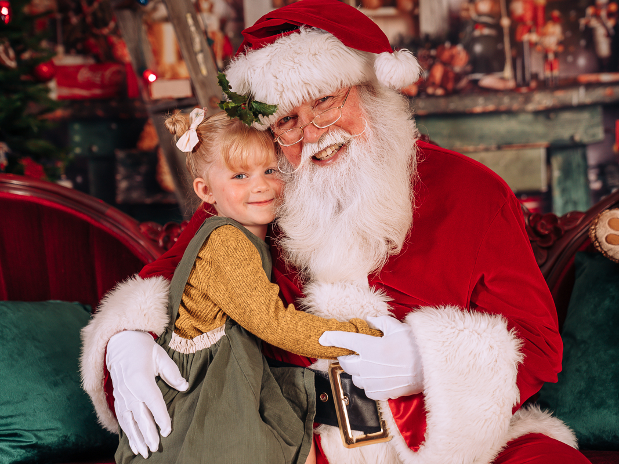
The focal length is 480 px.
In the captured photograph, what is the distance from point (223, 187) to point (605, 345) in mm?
1568

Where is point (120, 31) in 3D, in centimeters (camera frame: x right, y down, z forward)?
(-154, -163, 393)

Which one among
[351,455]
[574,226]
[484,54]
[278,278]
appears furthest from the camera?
[484,54]

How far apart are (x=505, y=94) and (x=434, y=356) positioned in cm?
270

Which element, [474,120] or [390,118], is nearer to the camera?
[390,118]

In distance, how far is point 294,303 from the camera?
173 cm

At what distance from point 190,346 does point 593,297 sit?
1588mm

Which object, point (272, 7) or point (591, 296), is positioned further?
point (272, 7)

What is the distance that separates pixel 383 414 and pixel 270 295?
1.65 ft

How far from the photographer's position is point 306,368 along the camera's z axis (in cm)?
157

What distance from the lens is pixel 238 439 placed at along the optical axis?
51.5 inches

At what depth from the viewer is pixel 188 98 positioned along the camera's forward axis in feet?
12.3

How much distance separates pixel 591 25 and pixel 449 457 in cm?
319

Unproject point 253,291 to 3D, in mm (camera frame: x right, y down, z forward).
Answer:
(-165, 175, 1416)

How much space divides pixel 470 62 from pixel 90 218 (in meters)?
2.73

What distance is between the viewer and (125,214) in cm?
246

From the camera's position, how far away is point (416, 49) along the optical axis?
3.51m

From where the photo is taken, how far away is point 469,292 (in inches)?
59.8

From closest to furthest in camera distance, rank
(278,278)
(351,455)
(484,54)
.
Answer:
1. (351,455)
2. (278,278)
3. (484,54)

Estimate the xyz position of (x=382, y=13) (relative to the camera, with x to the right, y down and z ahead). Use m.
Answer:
(0.53, -1.60, 3.53)

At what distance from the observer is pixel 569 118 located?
339 cm

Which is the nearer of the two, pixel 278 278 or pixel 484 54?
pixel 278 278

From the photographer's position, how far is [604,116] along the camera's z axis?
3346mm
